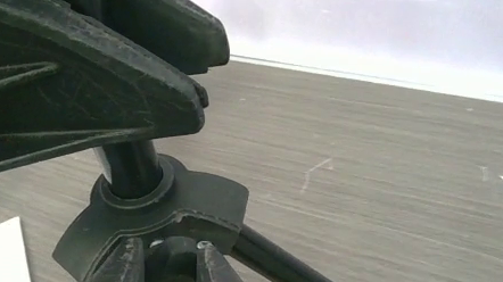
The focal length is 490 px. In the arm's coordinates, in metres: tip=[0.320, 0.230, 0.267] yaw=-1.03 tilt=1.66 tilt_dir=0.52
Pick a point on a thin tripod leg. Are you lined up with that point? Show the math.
Thin tripod leg: at (256, 250)
Going straight down, the gripper lands at: (168, 256)
Error right in the image ≈ 0.027 m
Error up in the image ≈ 0.013 m
Image right, in the arm's axes = (cos(yaw), sin(yaw)) = (cos(-1.03), sin(-1.03)) = (0.515, -0.857)
Image up, in the arm's axes = (-sin(yaw), cos(yaw)) = (0.857, 0.515)
Move = error right × image right + error up × image up = 0.027 × (0.515, -0.857) + 0.013 × (0.857, 0.515) = (0.025, -0.016) m
New position = tip + move = (0.320, 0.230) + (0.025, -0.016) = (0.345, 0.214) m
Distance to move = √(0.025² + (-0.016)²) = 0.030 m
Lined up (within 0.02 m)? 0.030 ≥ 0.02, so no
